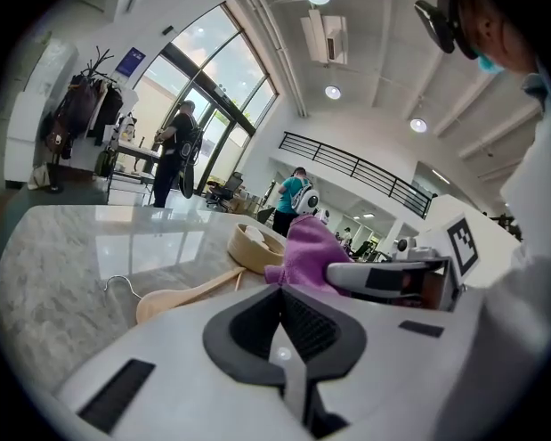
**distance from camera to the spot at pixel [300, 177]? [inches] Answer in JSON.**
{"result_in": 91.1}

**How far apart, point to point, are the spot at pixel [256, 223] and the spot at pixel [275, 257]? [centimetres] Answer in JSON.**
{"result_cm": 67.8}

